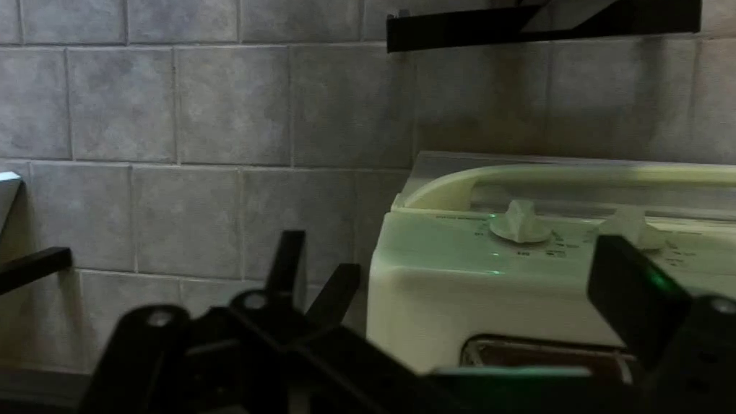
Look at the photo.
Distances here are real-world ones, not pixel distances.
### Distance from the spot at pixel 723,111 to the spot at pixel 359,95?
approx 46.8cm

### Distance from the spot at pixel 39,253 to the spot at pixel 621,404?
approx 95.9cm

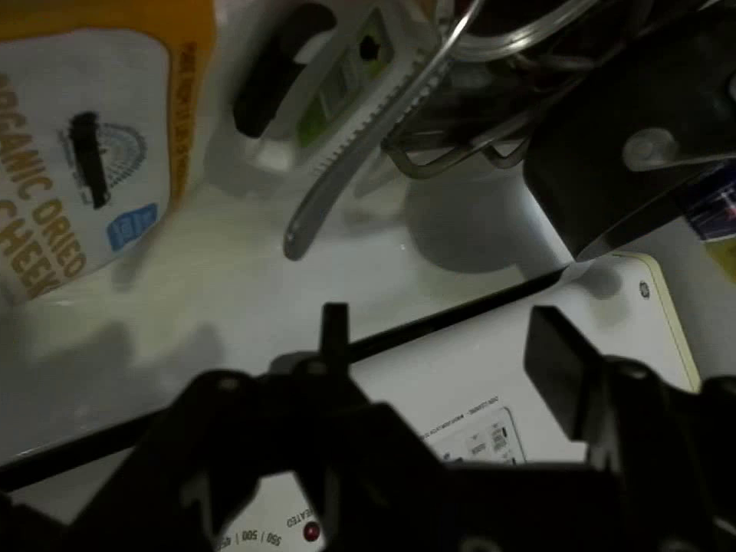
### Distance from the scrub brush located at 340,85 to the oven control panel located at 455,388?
approx 20.1cm

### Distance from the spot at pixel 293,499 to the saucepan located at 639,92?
approx 28.3cm

